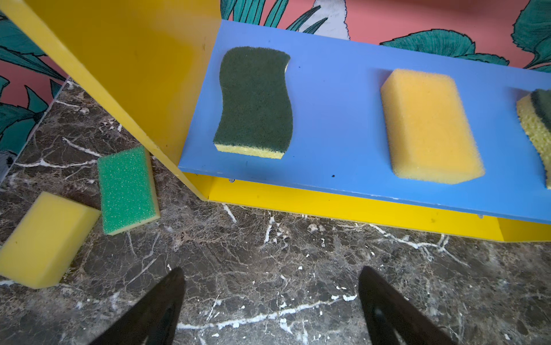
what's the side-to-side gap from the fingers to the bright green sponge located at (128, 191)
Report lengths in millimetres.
211 millimetres left
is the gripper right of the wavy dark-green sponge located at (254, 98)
Yes
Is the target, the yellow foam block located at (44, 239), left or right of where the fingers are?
Left
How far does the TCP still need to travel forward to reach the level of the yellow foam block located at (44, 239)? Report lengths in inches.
5.1 inches
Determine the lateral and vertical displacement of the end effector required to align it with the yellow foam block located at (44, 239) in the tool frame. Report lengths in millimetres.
293 millimetres left, then 106 millimetres down
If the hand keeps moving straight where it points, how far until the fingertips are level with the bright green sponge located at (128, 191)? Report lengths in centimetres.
18.7 centimetres
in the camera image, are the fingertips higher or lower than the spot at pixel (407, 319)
Higher
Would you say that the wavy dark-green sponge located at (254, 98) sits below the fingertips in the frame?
No
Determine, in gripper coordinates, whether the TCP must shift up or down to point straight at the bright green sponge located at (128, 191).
Down
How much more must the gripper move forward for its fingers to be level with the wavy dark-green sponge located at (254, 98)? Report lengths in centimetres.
13.5 centimetres
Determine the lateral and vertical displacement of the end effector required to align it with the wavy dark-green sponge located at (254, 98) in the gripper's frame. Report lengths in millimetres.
12 millimetres left, then 58 millimetres up
